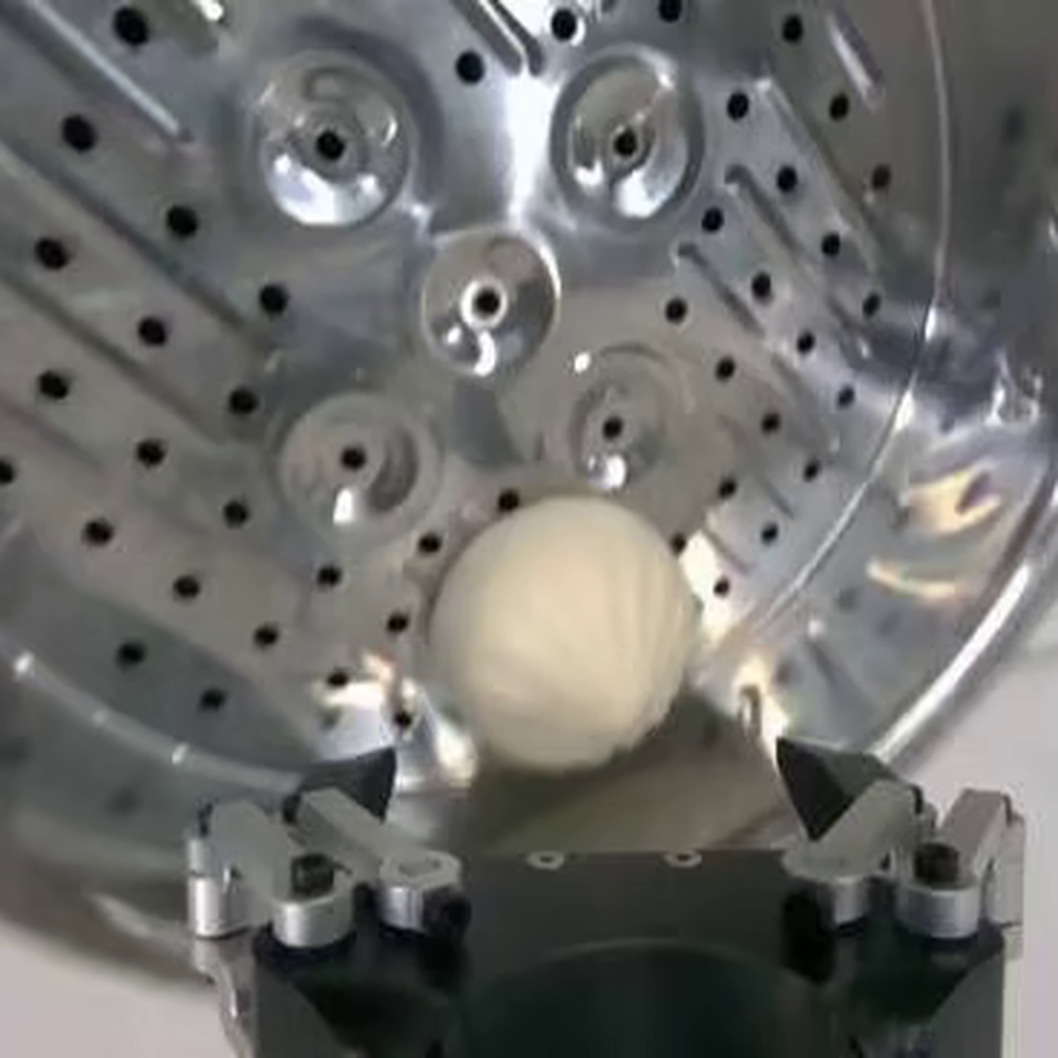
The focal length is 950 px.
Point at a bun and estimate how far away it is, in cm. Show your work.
Location: (562, 631)
Opposite edges: (472, 543), (655, 726)
Size in the image = sqrt((655 - 472)^2 + (726 - 543)^2) = 259 px
Actual size: about 6.5 cm
Distance = focal length * actual size / size in the image = 950 * 6.5 / 259 = 23.8 cm
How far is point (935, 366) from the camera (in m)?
0.288
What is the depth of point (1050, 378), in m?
0.250
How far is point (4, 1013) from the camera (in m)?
0.357
